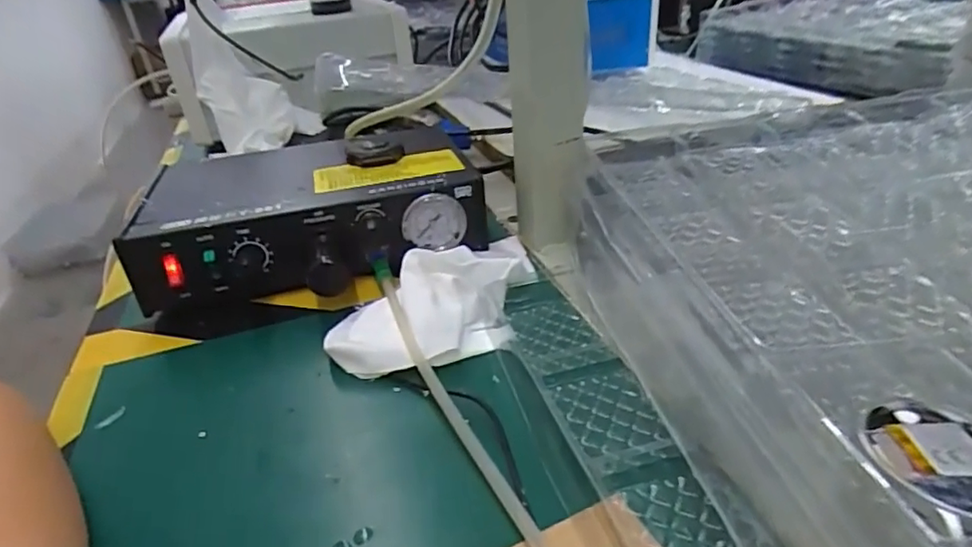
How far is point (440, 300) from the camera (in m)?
0.330
